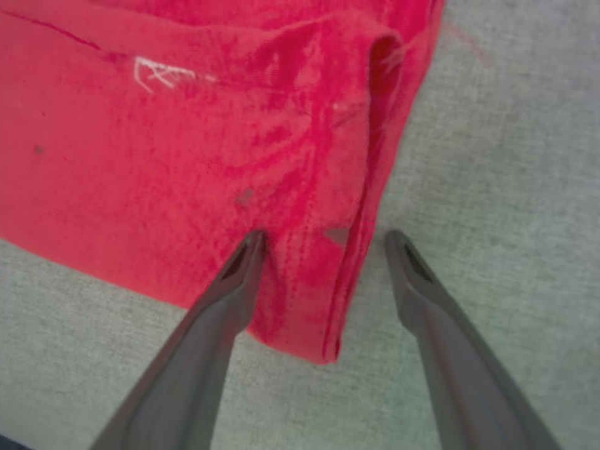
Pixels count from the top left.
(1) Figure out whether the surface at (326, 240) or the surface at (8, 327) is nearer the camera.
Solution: the surface at (326, 240)
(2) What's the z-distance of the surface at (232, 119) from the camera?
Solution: approximately 10.1 centimetres
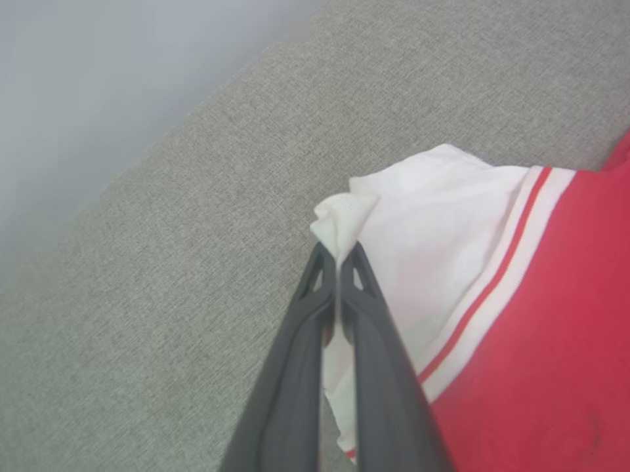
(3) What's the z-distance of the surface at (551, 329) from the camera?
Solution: approximately 13.7 centimetres
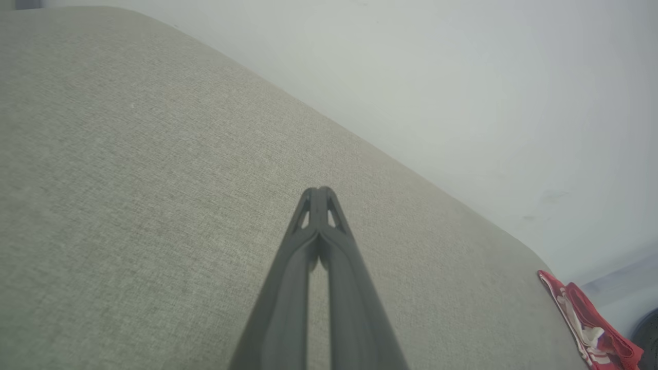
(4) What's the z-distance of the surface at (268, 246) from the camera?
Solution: approximately 21.5 centimetres
